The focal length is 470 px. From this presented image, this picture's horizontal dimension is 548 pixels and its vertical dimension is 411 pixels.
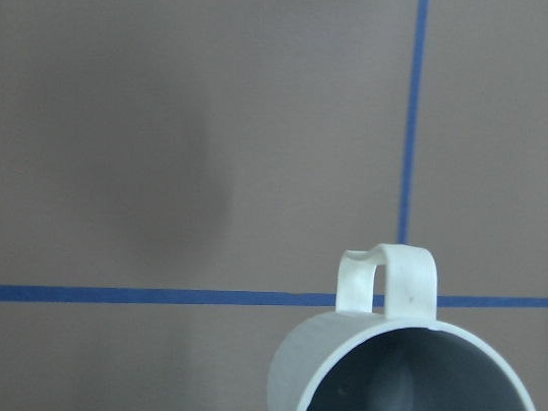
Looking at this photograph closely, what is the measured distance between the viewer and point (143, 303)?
32.0cm

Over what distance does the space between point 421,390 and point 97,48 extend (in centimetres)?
26.4

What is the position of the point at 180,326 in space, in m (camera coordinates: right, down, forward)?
(-0.066, 0.084, 0.331)

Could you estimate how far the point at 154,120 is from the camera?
31.2 centimetres

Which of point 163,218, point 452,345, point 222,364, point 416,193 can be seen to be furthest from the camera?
point 416,193

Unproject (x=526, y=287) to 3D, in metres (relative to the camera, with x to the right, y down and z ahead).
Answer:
(0.248, 0.080, 0.474)

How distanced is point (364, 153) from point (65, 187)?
22.5 centimetres

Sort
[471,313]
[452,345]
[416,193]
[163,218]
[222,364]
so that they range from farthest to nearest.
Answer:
1. [471,313]
2. [416,193]
3. [222,364]
4. [163,218]
5. [452,345]

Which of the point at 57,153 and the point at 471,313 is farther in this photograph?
the point at 471,313

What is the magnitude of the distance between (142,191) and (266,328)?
0.14 meters

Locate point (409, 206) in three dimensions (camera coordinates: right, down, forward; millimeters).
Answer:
(115, 0, 406)

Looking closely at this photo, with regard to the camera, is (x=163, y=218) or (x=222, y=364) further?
(x=222, y=364)

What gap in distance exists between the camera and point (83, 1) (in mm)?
288

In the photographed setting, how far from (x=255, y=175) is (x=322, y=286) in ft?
0.34

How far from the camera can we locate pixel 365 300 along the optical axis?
197 millimetres

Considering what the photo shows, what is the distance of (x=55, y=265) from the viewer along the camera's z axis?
0.966 ft

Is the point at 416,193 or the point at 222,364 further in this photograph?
the point at 416,193

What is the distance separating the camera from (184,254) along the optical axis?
32.9 centimetres

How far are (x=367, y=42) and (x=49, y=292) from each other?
295 millimetres

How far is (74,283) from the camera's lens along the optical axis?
30.0 cm

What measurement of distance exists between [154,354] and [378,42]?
292mm

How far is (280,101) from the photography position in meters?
0.35

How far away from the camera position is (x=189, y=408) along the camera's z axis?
1.112ft
